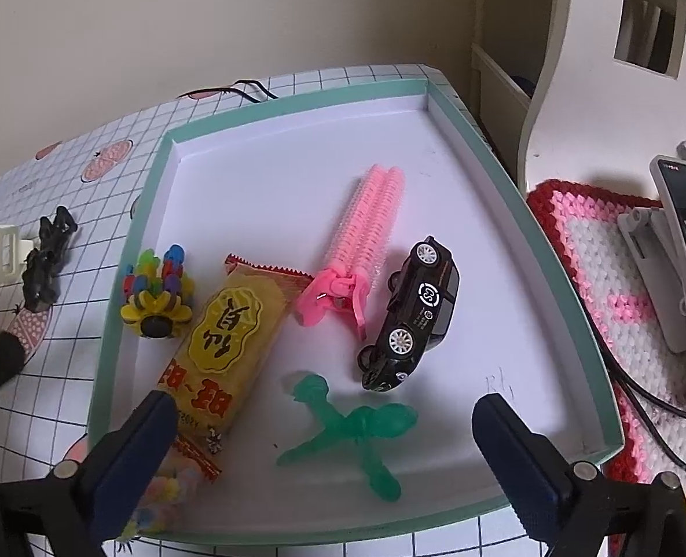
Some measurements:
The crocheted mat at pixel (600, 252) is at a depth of 20 centimeters.
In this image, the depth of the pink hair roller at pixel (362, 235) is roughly 18 centimeters.
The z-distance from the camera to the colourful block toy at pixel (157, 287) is 16 centimeters.
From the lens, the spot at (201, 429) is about 13 centimeters away.
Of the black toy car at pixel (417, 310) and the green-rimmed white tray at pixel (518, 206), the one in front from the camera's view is the black toy car.
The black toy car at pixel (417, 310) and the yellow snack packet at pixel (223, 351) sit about 8 centimeters from each other.
